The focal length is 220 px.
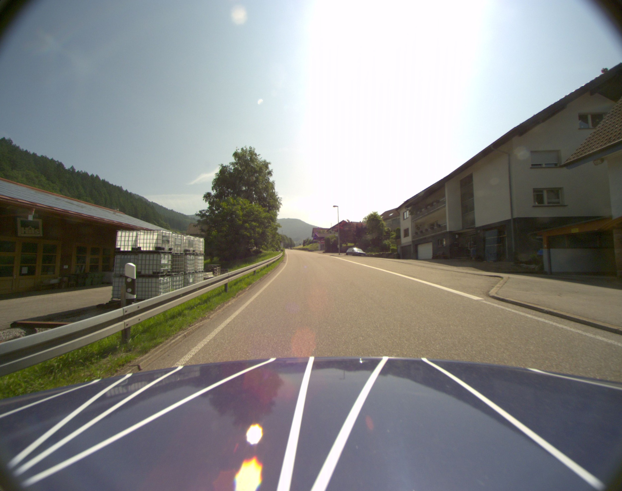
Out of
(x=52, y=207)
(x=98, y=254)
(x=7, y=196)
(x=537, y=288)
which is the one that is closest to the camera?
(x=537, y=288)

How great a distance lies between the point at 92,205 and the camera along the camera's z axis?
2553 cm

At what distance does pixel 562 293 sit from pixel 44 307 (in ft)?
70.6

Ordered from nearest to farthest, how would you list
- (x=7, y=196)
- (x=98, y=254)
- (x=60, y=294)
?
1. (x=7, y=196)
2. (x=60, y=294)
3. (x=98, y=254)

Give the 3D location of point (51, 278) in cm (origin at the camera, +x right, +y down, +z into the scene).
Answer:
(-1914, 228, 1605)

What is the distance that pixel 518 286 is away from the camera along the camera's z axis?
7.88 meters

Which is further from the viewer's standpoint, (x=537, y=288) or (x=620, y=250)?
(x=620, y=250)

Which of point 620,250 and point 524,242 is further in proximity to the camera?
point 524,242

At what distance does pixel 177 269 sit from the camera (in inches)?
496

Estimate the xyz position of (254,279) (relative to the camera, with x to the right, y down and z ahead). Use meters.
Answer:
(-2.61, 1.42, 9.85)

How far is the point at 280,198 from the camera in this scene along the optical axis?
39.4 metres

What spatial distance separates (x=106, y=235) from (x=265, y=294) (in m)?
22.2

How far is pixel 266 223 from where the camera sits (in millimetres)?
30644

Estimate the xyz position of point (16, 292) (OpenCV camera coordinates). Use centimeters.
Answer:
(-1903, 286, 1404)

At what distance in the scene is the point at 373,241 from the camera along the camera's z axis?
5127cm

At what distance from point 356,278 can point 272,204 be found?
2866 centimetres

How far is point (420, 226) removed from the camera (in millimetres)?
31034

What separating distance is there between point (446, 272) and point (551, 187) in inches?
425

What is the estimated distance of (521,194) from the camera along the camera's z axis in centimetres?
1533

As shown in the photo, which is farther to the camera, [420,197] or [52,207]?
[420,197]

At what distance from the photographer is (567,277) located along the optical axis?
11771mm

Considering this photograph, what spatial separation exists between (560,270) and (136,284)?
72.6 ft

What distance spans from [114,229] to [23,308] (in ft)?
27.2
